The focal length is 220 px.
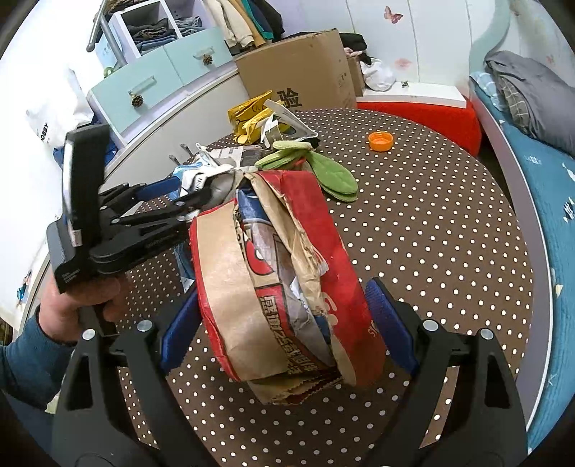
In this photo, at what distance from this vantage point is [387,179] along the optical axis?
0.671 feet

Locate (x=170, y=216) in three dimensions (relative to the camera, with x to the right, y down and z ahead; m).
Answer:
(-0.097, -0.004, 0.164)

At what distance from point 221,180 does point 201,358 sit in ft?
0.565

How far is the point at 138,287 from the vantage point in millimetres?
220

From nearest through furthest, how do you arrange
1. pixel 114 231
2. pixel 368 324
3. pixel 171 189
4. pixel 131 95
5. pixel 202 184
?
1. pixel 368 324
2. pixel 114 231
3. pixel 202 184
4. pixel 171 189
5. pixel 131 95

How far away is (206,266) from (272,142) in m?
0.220

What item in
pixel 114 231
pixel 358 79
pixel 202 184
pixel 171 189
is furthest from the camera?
pixel 358 79

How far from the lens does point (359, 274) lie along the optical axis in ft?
0.506

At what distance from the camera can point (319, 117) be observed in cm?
34.2

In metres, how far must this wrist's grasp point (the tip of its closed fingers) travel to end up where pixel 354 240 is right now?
0.072

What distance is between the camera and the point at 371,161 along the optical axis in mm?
230

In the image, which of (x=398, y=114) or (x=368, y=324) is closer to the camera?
(x=368, y=324)

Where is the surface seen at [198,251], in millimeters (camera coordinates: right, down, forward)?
(-40, 13, 93)

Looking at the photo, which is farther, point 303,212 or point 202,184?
point 202,184

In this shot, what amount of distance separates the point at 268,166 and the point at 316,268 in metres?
0.126

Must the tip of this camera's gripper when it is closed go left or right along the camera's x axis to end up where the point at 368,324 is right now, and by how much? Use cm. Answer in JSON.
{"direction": "right", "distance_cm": 3.8}

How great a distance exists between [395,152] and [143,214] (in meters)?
0.264

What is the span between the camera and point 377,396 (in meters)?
0.095

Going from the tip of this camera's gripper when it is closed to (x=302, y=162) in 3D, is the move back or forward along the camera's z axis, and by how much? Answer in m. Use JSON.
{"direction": "forward", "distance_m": 0.074}

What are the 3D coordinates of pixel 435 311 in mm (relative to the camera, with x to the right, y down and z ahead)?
(98, 60, 115)

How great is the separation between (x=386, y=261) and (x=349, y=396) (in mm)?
100

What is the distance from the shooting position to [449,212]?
157 millimetres

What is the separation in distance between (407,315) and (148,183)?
0.827 metres

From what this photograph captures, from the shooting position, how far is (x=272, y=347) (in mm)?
77

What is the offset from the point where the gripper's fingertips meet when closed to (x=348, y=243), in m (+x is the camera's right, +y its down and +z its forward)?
(0.047, -0.019, 0.045)

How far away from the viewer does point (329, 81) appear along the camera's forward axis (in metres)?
0.782

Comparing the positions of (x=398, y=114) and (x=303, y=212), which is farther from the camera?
(x=398, y=114)
